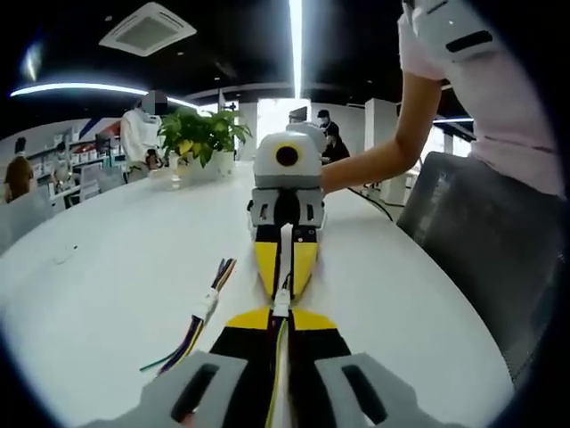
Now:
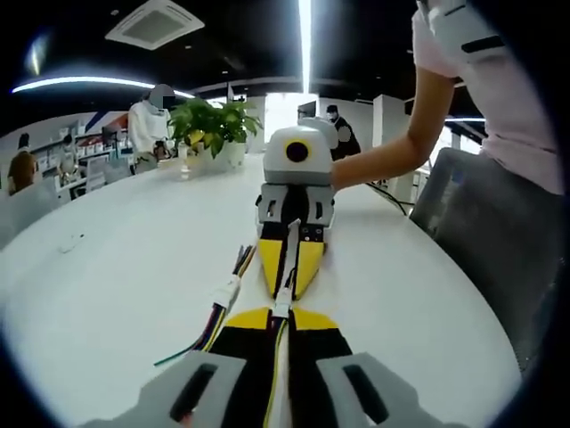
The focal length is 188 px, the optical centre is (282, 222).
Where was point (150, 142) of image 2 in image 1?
[142, 150]
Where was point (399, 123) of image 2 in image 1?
[390, 126]
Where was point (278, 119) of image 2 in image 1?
[270, 126]
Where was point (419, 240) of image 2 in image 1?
[404, 247]
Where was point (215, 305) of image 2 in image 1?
[193, 317]
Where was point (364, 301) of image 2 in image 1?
[339, 314]
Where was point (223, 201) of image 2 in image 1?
[210, 213]
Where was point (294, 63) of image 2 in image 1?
[285, 69]
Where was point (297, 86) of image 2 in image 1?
[289, 92]
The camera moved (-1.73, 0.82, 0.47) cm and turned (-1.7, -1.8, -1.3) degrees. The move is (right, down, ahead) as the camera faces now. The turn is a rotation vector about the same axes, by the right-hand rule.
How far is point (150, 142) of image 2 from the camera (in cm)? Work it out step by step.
Match in image 1: (142, 150)
Lens distortion: too large to triangulate
Depth ≈ 99.9 cm
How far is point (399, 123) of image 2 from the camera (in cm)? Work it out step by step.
Match in image 1: (390, 126)
Lens distortion: too large to triangulate
Depth ≈ 406.1 cm
